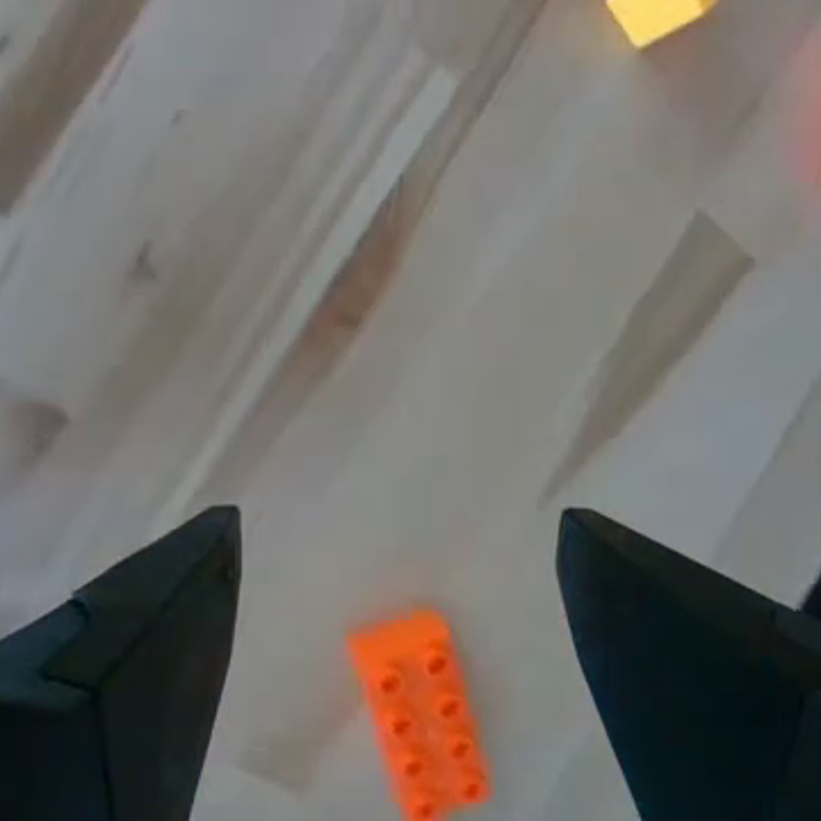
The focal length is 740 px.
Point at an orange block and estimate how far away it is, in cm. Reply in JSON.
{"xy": [423, 717], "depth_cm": 24.5}
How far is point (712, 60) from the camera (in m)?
0.249
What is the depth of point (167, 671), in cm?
7.1
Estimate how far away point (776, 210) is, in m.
0.263
